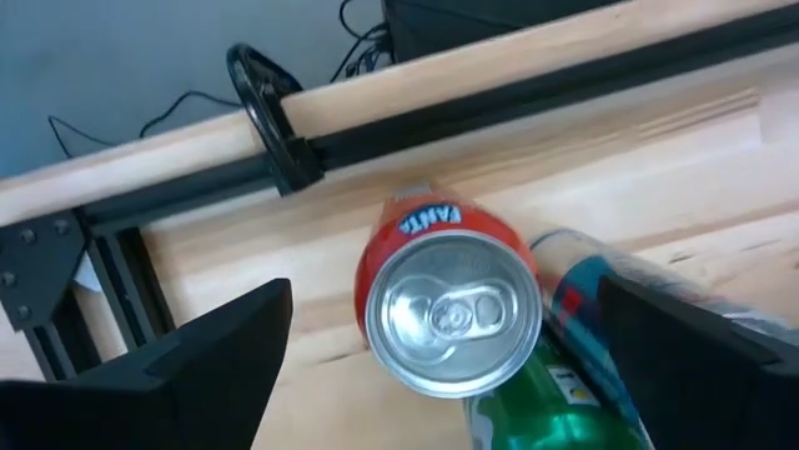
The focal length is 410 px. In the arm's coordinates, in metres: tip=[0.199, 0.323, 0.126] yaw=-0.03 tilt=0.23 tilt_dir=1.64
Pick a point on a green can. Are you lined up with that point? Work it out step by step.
Green can: at (542, 413)
Where the gripper would land: (435, 282)
Error right in the picture ≈ 0.041 m
Error up in the picture ≈ -0.052 m
Picture right, in the arm's axes = (cos(yaw), sin(yaw)) = (cos(-0.03), sin(-0.03)) = (1.000, -0.030)
Picture up, in the arm's axes = (-sin(yaw), cos(yaw)) = (0.030, 1.000)
Move = error right × picture right + error up × picture up = 0.041 × (1.000, -0.030) + (-0.052) × (0.030, 1.000) = (0.039, -0.053) m
Target = tip + move = (0.199, 0.323) + (0.039, -0.053) = (0.238, 0.270) m
Distance to move = √(0.039² + (-0.053)²) = 0.066 m
Lined up (within 0.02 m)? 0.066 ≥ 0.02, so no
